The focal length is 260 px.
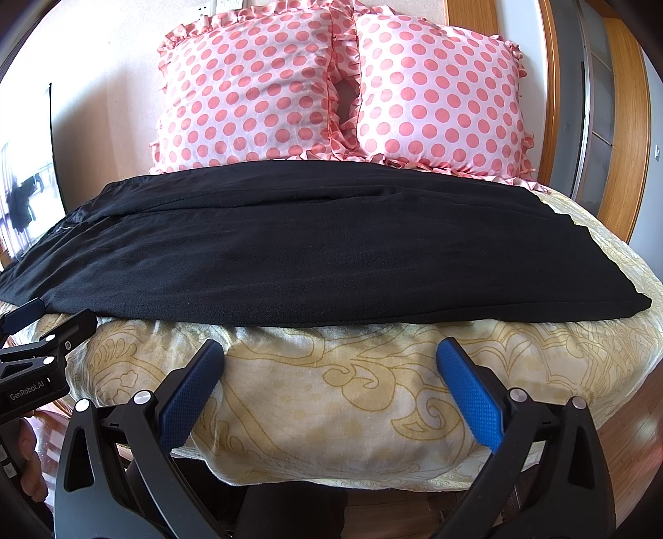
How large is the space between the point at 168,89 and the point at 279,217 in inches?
21.87

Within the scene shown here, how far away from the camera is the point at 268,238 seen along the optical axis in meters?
0.20

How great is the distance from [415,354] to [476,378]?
3.7 cm

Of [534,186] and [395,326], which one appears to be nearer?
[395,326]

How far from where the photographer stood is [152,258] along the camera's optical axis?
0.586 feet

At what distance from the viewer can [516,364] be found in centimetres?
9.2

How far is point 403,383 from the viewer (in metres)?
0.10

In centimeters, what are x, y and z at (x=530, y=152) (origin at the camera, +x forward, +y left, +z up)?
(52.1, -59.0, 34.5)

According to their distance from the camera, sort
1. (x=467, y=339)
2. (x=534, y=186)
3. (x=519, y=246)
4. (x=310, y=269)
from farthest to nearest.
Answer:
1. (x=534, y=186)
2. (x=519, y=246)
3. (x=310, y=269)
4. (x=467, y=339)

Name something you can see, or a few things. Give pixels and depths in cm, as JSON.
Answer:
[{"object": "cream patterned cushion", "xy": [352, 386], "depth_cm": 9.8}]

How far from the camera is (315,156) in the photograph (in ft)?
1.41

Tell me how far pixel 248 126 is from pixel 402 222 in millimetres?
393

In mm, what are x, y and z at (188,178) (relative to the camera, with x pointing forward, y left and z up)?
(403, 264, 170)

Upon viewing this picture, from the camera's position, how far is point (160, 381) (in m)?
0.10

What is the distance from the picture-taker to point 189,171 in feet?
1.44

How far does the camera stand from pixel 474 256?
0.542 ft

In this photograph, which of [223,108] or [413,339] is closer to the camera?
[413,339]

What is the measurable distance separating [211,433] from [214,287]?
0.09 m
